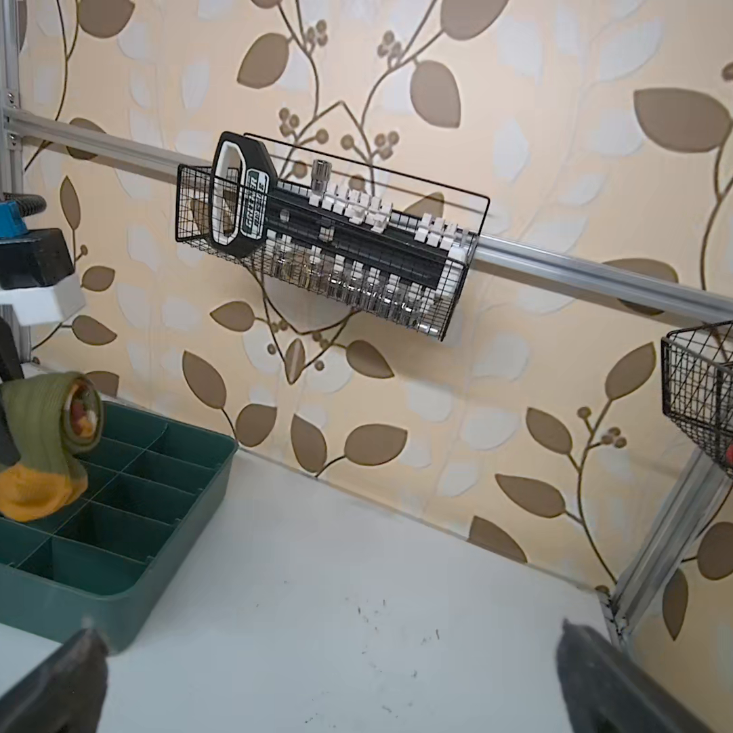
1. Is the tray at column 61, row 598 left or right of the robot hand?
Pretty sure it's left.
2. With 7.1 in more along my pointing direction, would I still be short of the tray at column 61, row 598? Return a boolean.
true
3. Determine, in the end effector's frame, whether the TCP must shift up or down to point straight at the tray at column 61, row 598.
Go down.
